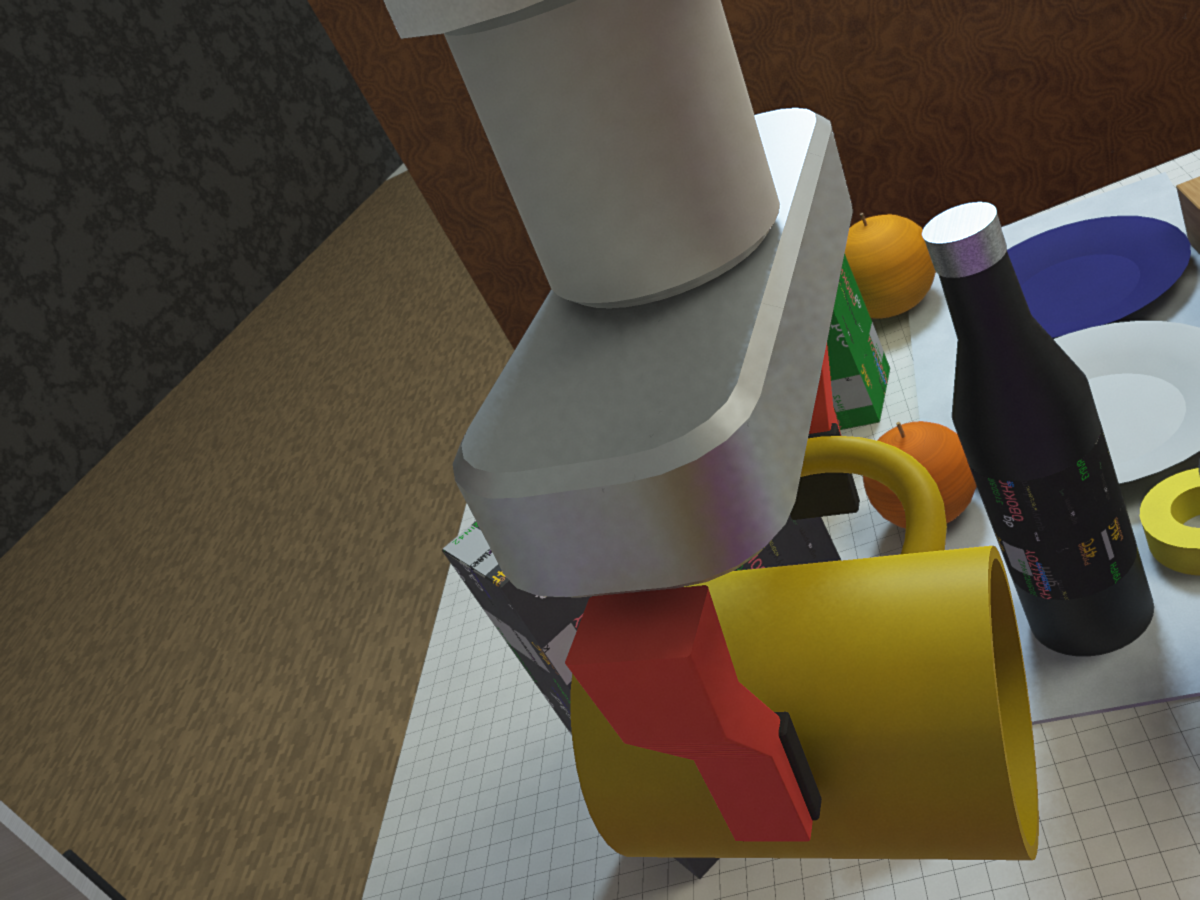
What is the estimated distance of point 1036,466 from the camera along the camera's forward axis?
49.5 cm

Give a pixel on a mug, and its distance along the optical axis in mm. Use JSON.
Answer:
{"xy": [855, 699], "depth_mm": 242}

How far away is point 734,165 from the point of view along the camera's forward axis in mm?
205

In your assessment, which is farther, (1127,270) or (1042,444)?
(1127,270)

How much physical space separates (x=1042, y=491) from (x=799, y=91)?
689mm

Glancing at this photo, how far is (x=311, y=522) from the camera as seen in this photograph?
2749 mm

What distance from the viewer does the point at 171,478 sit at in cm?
344.9

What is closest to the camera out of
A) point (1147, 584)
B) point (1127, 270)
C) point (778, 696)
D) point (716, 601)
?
point (778, 696)

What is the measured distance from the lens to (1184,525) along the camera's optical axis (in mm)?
568

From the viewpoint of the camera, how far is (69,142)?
13.102 feet

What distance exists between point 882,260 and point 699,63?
0.684 meters

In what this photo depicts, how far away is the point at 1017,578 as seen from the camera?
0.552 meters

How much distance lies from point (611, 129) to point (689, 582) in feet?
0.255

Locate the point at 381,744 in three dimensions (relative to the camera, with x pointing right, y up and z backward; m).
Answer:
(-0.371, -0.500, -1.927)

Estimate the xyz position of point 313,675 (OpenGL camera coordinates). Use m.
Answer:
(-0.555, -0.437, -2.198)

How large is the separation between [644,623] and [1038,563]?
0.394 m

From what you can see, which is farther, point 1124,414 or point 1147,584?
point 1124,414

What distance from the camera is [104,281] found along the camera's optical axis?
13.226 feet
